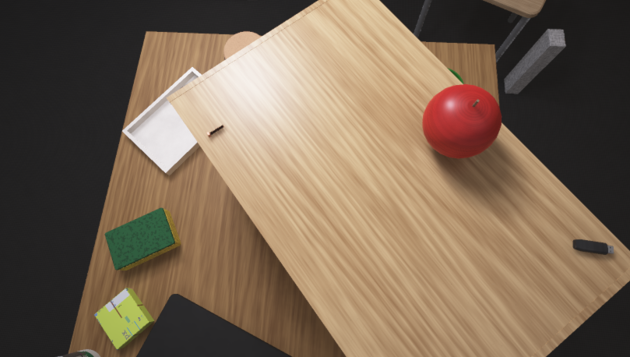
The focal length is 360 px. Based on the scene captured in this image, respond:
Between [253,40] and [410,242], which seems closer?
[410,242]

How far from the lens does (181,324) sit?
0.62m

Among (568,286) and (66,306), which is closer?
(568,286)

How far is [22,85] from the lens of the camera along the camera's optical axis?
186.4 centimetres

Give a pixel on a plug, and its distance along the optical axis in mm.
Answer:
[593, 246], 360 mm

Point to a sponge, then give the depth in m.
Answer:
(142, 239), 0.645 m

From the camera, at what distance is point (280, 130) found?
0.41 meters

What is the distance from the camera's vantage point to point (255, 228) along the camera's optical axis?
0.68 m

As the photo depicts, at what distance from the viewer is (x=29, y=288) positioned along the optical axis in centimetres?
157.3

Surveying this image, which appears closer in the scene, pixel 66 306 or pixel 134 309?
pixel 134 309

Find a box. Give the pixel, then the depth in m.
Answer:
(124,318), 0.621 m

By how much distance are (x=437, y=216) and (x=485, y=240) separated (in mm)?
53

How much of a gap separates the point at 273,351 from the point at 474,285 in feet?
1.26

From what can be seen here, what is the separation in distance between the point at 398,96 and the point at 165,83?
561 mm

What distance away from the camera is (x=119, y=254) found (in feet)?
2.10

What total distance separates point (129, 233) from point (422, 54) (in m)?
0.57

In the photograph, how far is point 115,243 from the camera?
645 mm

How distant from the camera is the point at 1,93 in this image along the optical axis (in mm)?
1855

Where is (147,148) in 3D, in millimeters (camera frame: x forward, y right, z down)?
(729, -343, -62)

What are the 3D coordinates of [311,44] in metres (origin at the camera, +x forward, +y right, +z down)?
(0.445, -0.005, -0.168)
